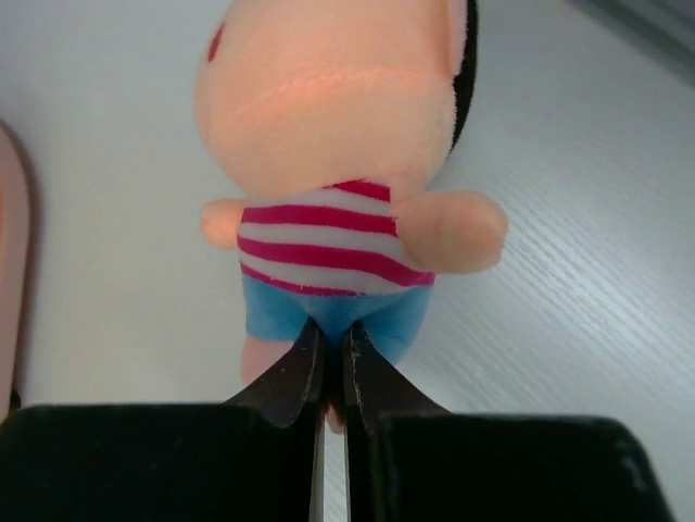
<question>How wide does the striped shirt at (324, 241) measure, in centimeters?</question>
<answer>about 3.1 cm</answer>
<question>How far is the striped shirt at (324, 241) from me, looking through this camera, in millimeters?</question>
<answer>about 123 mm</answer>
